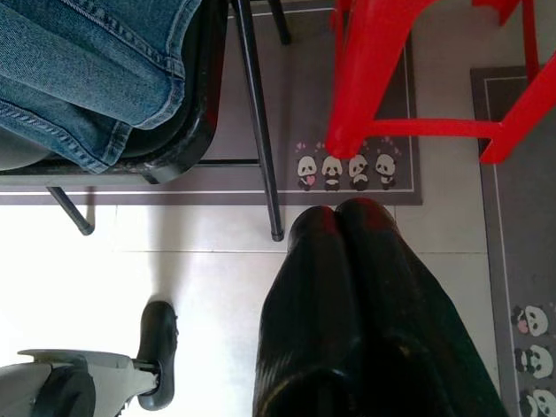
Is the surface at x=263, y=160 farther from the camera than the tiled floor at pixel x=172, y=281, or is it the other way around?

the tiled floor at pixel x=172, y=281

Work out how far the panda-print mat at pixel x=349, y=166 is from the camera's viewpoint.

67.6 cm

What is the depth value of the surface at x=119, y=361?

46.3 cm

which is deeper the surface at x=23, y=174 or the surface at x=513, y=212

the surface at x=513, y=212

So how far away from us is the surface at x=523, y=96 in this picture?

48.5 cm

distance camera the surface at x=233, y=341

64.9 cm

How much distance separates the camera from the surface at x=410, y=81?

68.5 cm

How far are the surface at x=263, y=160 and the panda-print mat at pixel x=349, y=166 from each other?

22.1 cm

